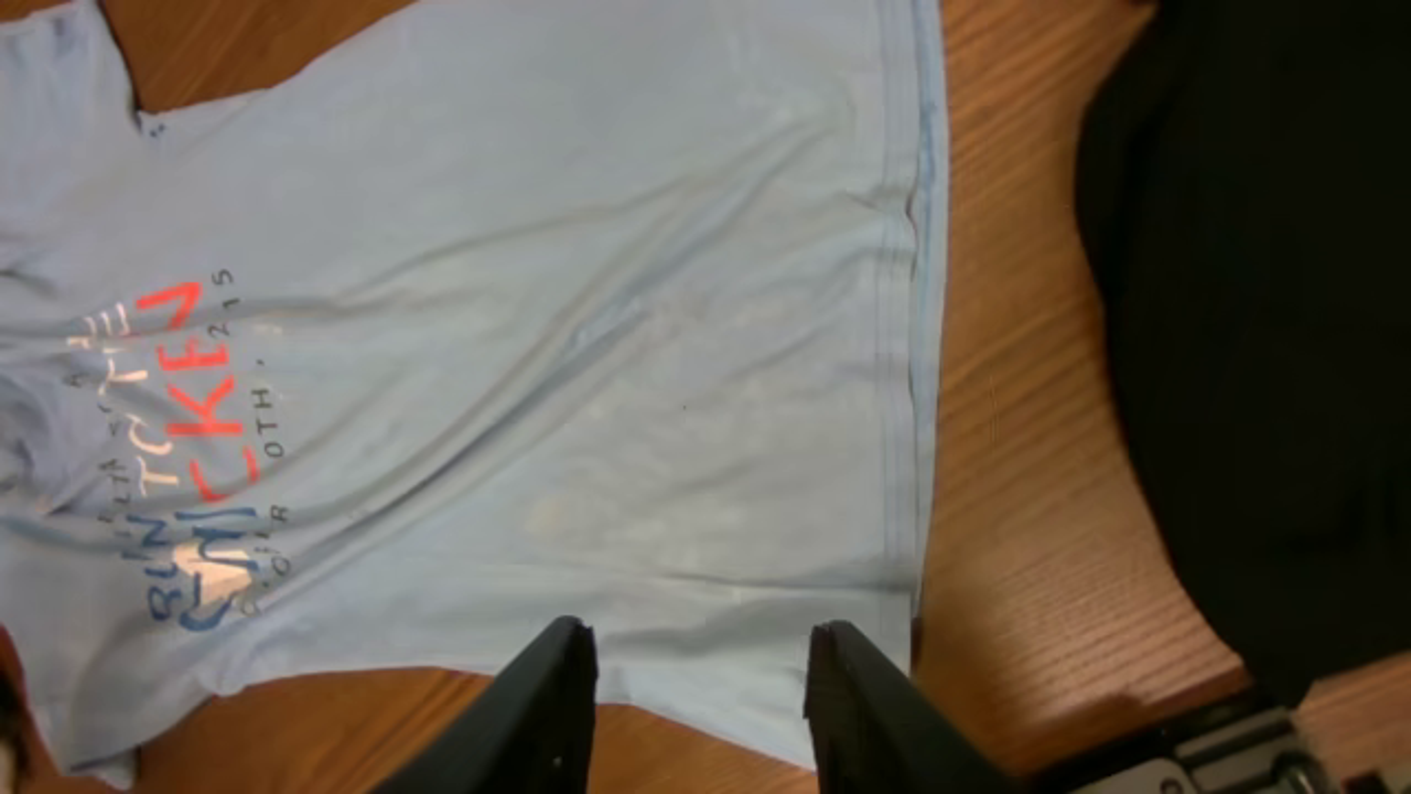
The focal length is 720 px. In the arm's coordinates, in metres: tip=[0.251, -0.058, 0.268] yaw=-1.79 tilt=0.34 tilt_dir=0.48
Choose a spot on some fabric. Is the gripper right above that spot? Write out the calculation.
Fabric: pixel (472, 307)
Going straight down, the gripper lands at: (824, 372)
Gap right in the picture ≈ -0.197 m
Gap up in the picture ≈ 0.029 m
Picture right, in the arm's axes = (cos(yaw), sin(yaw)) = (cos(-1.79), sin(-1.79)) = (-0.217, -0.976)
Picture up, in the arm's axes = (-sin(yaw), cos(yaw)) = (0.976, -0.217)
Move = gap right · picture right + gap up · picture up = -0.197 · (-0.217, -0.976) + 0.029 · (0.976, -0.217) = (0.071, 0.186) m
New position = tip + move = (0.251, -0.058) + (0.071, 0.186) = (0.322, 0.128) m
Length of the move = √(0.071² + 0.186²) = 0.199 m
Lined up (within 0.02 m)? 0.199 ≥ 0.02, so no
